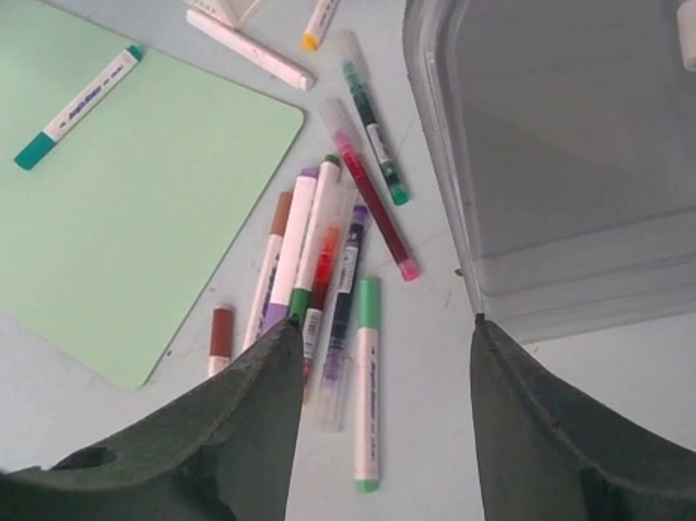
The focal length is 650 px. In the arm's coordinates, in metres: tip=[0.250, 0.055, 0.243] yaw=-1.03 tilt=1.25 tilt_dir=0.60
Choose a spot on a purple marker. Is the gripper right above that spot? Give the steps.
Purple marker: at (304, 189)
Going straight down, the gripper lands at: (461, 429)
Error right in the image: about -0.094 m
Error up in the image: about 0.150 m
Image right, in the arm's axes = (cos(yaw), sin(yaw)) = (cos(-1.03), sin(-1.03)) = (0.515, -0.857)
Image up, in the arm's axes = (-sin(yaw), cos(yaw)) = (0.857, 0.515)
Move = error right * image right + error up * image up = -0.094 * (0.515, -0.857) + 0.150 * (0.857, 0.515) = (0.080, 0.158) m
Goal = tip + move = (0.250, 0.055) + (0.080, 0.158) = (0.330, 0.213) m
Distance to move = sqrt(0.080^2 + 0.158^2) = 0.177 m
Lined up (within 0.02 m)? 0.177 >= 0.02, so no
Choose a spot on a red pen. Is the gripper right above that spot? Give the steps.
Red pen: at (331, 107)
Going straight down, the gripper lands at: (461, 429)
Error right in the image: about -0.081 m
Error up in the image: about 0.215 m
Image right, in the arm's axes = (cos(yaw), sin(yaw)) = (cos(-1.03), sin(-1.03)) = (0.515, -0.857)
Image up, in the arm's axes = (-sin(yaw), cos(yaw)) = (0.857, 0.515)
Move = error right * image right + error up * image up = -0.081 * (0.515, -0.857) + 0.215 * (0.857, 0.515) = (0.143, 0.180) m
Goal = tip + move = (0.250, 0.055) + (0.143, 0.180) = (0.393, 0.235) m
Distance to move = sqrt(0.143^2 + 0.180^2) = 0.230 m
Lined up (within 0.02 m)? 0.230 >= 0.02, so no
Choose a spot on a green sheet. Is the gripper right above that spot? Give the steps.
Green sheet: at (87, 239)
Going straight down, the gripper lands at: (461, 429)
Error right in the image: about -0.254 m
Error up in the image: about 0.131 m
Image right, in the arm's axes = (cos(yaw), sin(yaw)) = (cos(-1.03), sin(-1.03)) = (0.515, -0.857)
Image up, in the arm's axes = (-sin(yaw), cos(yaw)) = (0.857, 0.515)
Move = error right * image right + error up * image up = -0.254 * (0.515, -0.857) + 0.131 * (0.857, 0.515) = (-0.019, 0.285) m
Goal = tip + move = (0.250, 0.055) + (-0.019, 0.285) = (0.231, 0.340) m
Distance to move = sqrt((-0.019)^2 + 0.285^2) = 0.286 m
Lined up (within 0.02 m)? 0.286 >= 0.02, so no
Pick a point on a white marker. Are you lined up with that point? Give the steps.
White marker: at (238, 44)
Going straight down, the gripper lands at: (461, 429)
Error right in the image: about -0.151 m
Error up in the image: about 0.274 m
Image right, in the arm's axes = (cos(yaw), sin(yaw)) = (cos(-1.03), sin(-1.03)) = (0.515, -0.857)
Image up, in the arm's axes = (-sin(yaw), cos(yaw)) = (0.857, 0.515)
Move = error right * image right + error up * image up = -0.151 * (0.515, -0.857) + 0.274 * (0.857, 0.515) = (0.157, 0.271) m
Goal = tip + move = (0.250, 0.055) + (0.157, 0.271) = (0.407, 0.326) m
Distance to move = sqrt(0.157^2 + 0.271^2) = 0.313 m
Lined up (within 0.02 m)? 0.313 >= 0.02, so no
